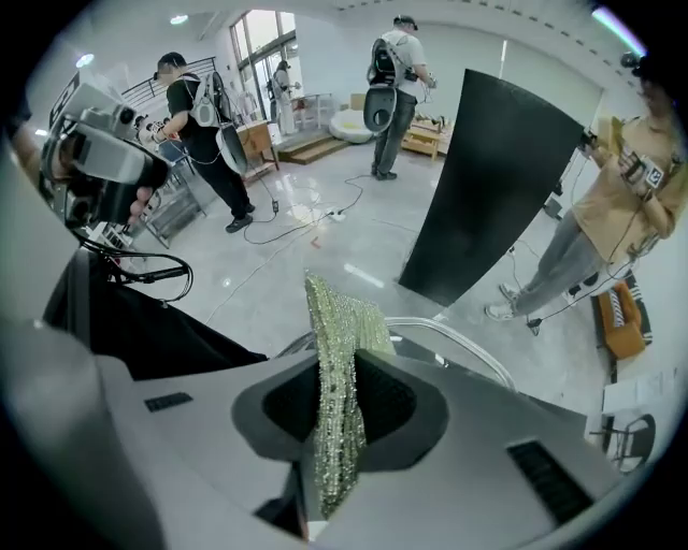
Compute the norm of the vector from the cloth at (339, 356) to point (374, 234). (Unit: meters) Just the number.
1.31
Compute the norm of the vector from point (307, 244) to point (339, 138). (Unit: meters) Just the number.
2.84
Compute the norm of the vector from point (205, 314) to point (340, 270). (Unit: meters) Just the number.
1.07
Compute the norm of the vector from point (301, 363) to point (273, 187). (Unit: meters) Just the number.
2.38
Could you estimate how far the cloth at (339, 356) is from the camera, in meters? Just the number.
0.09
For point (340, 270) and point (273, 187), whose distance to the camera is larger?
point (273, 187)
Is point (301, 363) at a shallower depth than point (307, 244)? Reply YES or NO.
YES.
